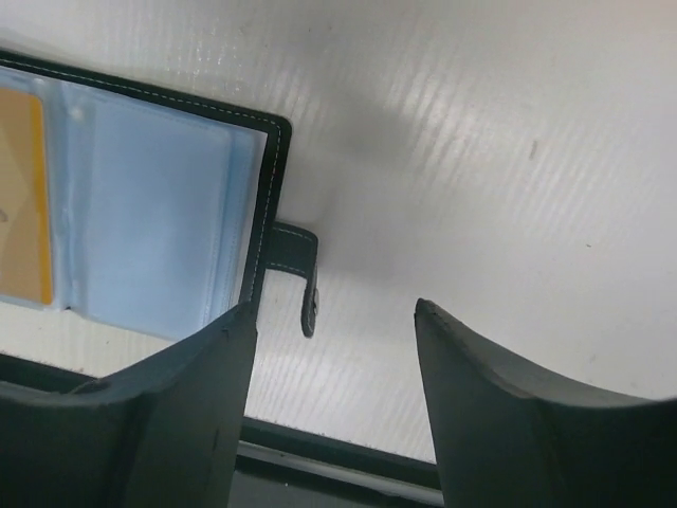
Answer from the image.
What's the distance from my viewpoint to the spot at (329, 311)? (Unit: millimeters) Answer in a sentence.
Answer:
The camera is separated from the spot at (329, 311) by 186 millimeters.
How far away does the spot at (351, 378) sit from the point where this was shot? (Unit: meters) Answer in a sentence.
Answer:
The spot at (351, 378) is at a depth of 0.201 meters.
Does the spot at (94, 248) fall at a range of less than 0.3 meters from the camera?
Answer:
Yes.
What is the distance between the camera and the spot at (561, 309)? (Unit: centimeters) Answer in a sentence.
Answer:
The distance from the camera to the spot at (561, 309) is 18.5 centimeters.
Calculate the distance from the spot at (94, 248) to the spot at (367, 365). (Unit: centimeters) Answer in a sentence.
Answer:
The direct distance between the spot at (94, 248) and the spot at (367, 365) works out to 13.0 centimeters.
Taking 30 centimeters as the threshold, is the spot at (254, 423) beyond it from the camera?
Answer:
No.
